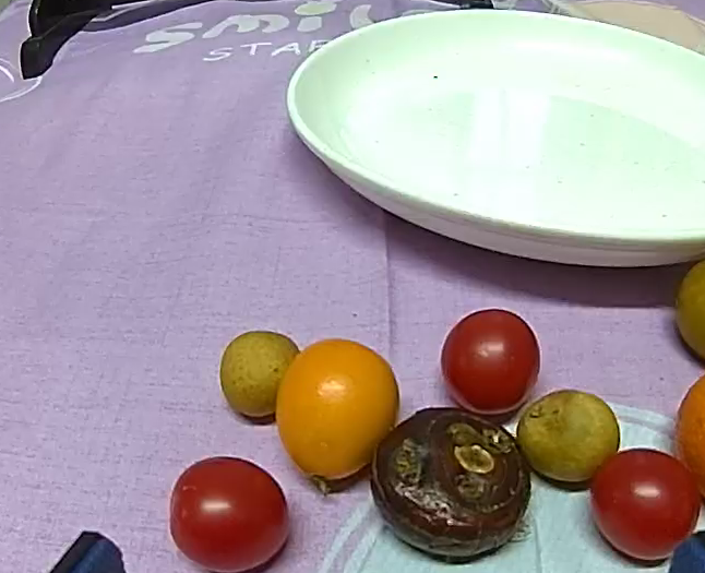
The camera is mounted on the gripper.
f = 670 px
(1) am i right that the spot at pixel [30, 174] is further from camera than the red tomato at [228, 515]
Solution: Yes
(2) Please give distance of the spot at pixel [275, 570] from the spot at pixel [30, 174]. A rough figure will do.
Solution: 0.26 m
(3) How far from the camera would you say the spot at pixel [67, 222] is? A rough figure will do.
Solution: 0.29 m
